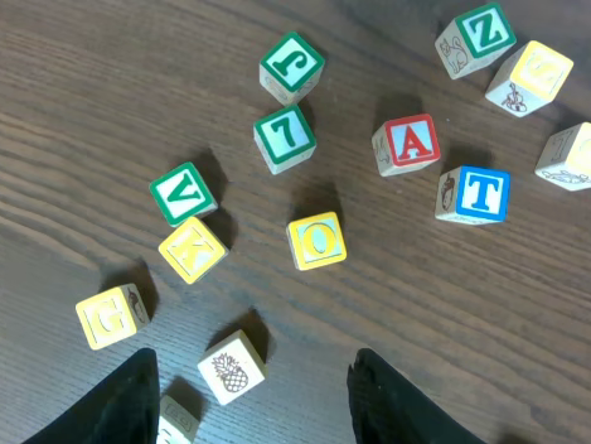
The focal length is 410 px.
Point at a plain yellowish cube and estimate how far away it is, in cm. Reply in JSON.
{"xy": [112, 313], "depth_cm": 24.4}
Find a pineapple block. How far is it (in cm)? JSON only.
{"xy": [232, 370], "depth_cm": 24.1}
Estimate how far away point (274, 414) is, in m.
0.268
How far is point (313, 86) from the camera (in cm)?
27.7
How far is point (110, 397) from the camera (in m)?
0.069
